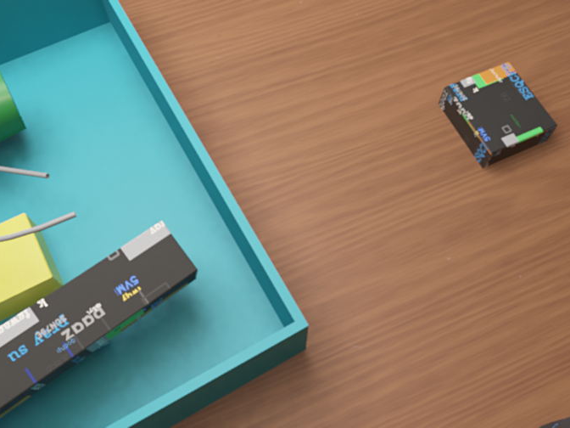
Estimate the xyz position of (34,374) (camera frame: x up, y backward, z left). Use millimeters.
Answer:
(-104, -389, 162)

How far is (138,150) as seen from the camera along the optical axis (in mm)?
553

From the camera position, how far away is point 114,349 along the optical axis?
18.65 inches

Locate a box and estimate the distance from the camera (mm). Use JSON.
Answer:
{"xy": [1, 273], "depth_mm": 466}

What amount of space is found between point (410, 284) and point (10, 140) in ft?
1.271

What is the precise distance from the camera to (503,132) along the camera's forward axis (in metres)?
0.529

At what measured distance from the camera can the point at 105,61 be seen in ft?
1.960

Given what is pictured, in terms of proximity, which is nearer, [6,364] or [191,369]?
[6,364]

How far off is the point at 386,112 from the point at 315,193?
0.113 metres

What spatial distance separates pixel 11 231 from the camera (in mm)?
480

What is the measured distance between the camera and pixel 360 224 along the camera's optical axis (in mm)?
522

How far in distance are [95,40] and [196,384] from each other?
0.386 metres

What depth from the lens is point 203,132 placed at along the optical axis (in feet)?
1.852

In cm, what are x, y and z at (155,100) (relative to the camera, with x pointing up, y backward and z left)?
(10.8, -57.0, 12.4)

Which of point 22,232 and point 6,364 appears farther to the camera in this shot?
point 22,232

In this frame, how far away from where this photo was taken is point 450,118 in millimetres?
564

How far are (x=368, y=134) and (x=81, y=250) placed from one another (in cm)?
27.9

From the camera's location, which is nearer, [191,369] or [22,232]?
[22,232]
